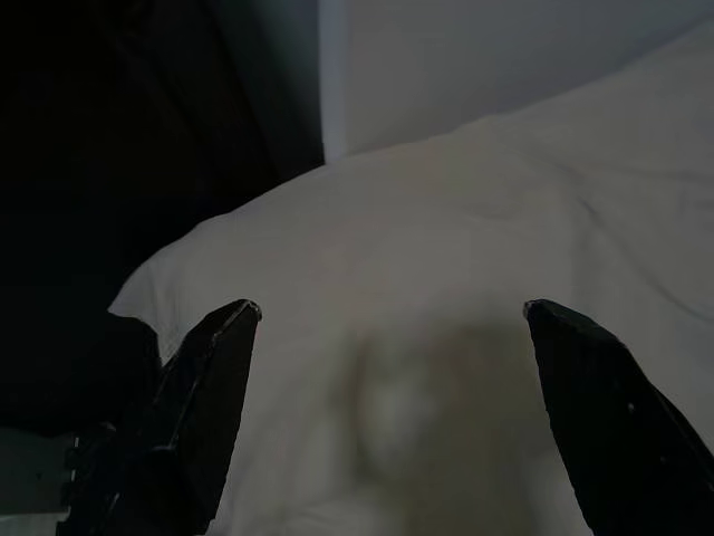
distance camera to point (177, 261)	31.7 centimetres.
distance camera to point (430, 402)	22.5 centimetres.
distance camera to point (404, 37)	29.7 centimetres.
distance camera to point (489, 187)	28.0 centimetres.
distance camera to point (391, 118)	32.7 centimetres.
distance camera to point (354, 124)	32.3 centimetres.
